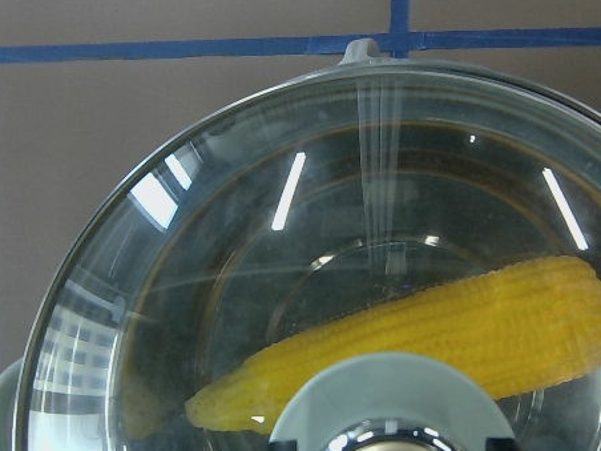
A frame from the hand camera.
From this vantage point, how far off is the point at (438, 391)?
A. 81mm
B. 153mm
B
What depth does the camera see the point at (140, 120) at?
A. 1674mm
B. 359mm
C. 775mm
B
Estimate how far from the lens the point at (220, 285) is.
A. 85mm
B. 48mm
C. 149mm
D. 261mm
D
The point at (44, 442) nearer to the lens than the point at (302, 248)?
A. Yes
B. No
A
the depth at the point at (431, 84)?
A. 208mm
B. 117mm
A
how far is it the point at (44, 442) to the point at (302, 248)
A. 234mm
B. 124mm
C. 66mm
B
